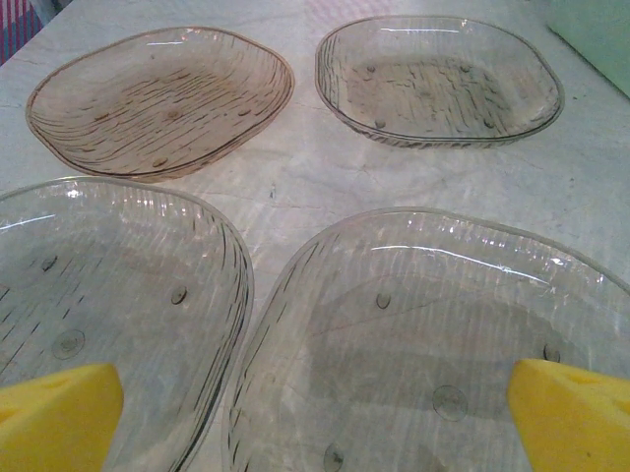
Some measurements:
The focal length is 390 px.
Question: Does the right side of the frame lie nearer to the plate at 152,107 than the left side does?
Answer: No

Question: If the camera had to dodge the plate at 152,107, which way should it dodge, left or right?
Answer: Right

